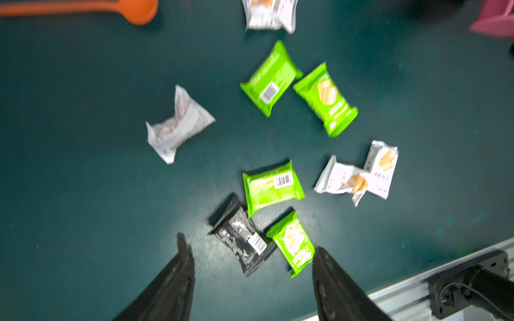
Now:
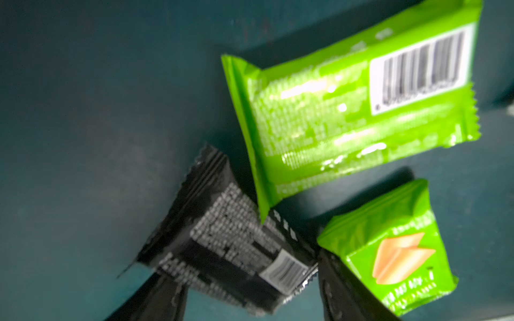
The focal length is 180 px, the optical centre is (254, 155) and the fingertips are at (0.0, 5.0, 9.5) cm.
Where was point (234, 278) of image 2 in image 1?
[240, 241]
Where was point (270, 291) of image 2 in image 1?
[251, 248]
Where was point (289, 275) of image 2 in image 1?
[258, 243]
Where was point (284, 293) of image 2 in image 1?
[256, 251]
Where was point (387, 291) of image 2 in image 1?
[292, 256]
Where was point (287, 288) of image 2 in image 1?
[257, 248]
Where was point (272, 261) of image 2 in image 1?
[252, 235]
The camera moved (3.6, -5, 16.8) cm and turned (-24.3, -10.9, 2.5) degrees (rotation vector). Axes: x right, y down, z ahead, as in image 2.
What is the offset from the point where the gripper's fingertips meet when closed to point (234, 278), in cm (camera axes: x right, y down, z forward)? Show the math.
Match in image 1: (240, 241)
Lens distortion: small
Without the rotation = (240, 241) rotated by (24.3, 10.9, -2.5) degrees = (276, 159)
Parallax in y = 159 - 278 = -119 px
Pixels from centre = 159 - 155 = 4 px
Depth = (focal length * move down - pixels from centre * move ahead) / parallax = (180 * (-5) - 4 * 16.8) / (-119) = (-900 - 67.2) / (-119) = -967.2 / (-119) = 8.1 cm
Right of the camera: about -0.9 cm
Down from the camera: about 5.2 cm
Offset = (right, down, depth) - fingertips = (-0.9, 5.2, 8.1) - (0.0, 5.0, 9.5) = (-0.9, 0.2, -1.4) cm
Between the fingers? yes
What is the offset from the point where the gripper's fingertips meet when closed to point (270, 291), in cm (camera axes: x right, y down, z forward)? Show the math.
Match in image 1: (251, 248)
Lens distortion: small
Without the rotation = (251, 248) rotated by (24.3, 10.9, -2.5) degrees = (287, 164)
Parallax in y = 164 - 291 = -127 px
Pixels from centre = 164 - 155 = 9 px
Depth = (focal length * move down - pixels from centre * move ahead) / parallax = (180 * (-5) - 9 * 16.8) / (-127) = (-900 - 151.2) / (-127) = -1051.2 / (-127) = 8.3 cm
Right of the camera: about 0.7 cm
Down from the camera: about 5.9 cm
Offset = (right, down, depth) - fingertips = (0.7, 5.9, 8.3) - (0.0, 5.0, 9.5) = (0.7, 0.9, -1.2) cm
Between the fingers? yes
